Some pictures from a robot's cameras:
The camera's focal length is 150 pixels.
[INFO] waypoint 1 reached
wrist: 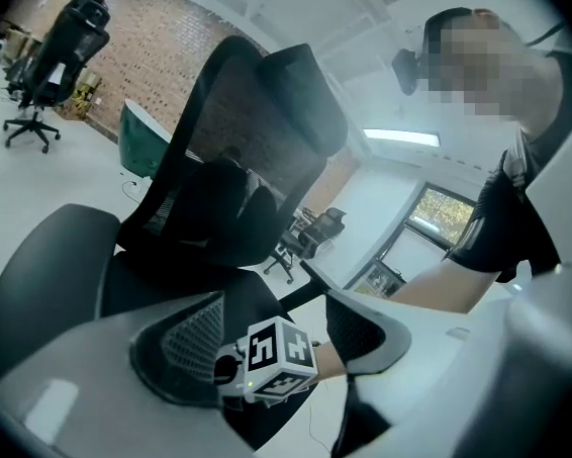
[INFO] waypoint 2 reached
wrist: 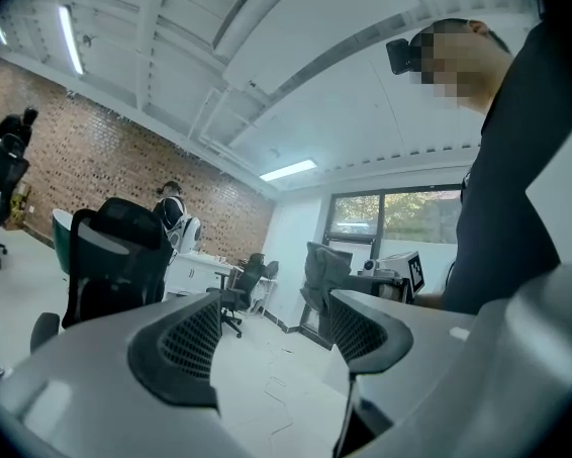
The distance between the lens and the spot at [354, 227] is 8.6 ft.
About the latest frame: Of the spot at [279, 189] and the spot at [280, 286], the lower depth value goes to the spot at [280, 286].
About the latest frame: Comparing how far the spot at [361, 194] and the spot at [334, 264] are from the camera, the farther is the spot at [361, 194].
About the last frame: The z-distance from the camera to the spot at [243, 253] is 11.0 ft.
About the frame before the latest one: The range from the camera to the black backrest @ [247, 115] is 1.0 ft.
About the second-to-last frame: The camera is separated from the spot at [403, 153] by 7.7 ft.
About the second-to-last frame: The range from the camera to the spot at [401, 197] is 7.5 ft.
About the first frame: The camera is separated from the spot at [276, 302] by 1.7 ft.
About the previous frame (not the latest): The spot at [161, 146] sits 4.2 ft from the camera.
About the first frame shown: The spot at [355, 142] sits 9.2 ft from the camera.
